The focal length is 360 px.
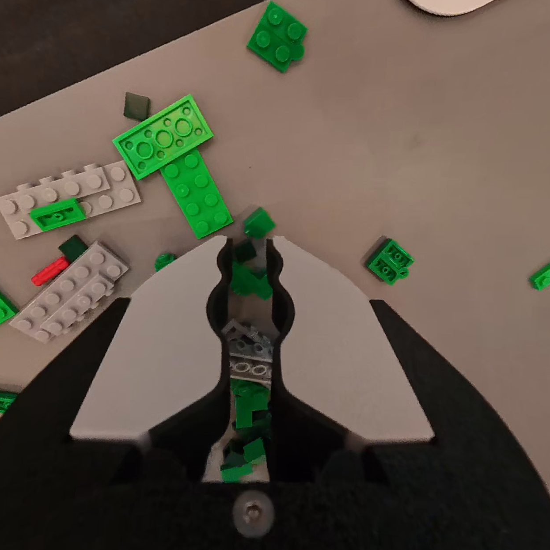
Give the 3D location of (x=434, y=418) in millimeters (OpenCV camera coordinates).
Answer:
(29, 26, 70)

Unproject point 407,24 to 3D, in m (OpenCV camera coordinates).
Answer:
(0.048, -0.094, 0.134)

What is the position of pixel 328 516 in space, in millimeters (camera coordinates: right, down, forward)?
(7, 33, 51)

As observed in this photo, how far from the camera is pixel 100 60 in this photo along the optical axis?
0.114m

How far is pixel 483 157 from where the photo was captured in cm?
16.2

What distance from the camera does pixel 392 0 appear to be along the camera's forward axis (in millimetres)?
130

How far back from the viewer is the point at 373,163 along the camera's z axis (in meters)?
0.151

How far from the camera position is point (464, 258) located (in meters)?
0.179

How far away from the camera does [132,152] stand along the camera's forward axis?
4.87 inches

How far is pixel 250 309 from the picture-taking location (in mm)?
162

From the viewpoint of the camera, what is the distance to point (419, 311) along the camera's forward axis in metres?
0.184

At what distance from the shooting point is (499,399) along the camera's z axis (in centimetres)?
22.1
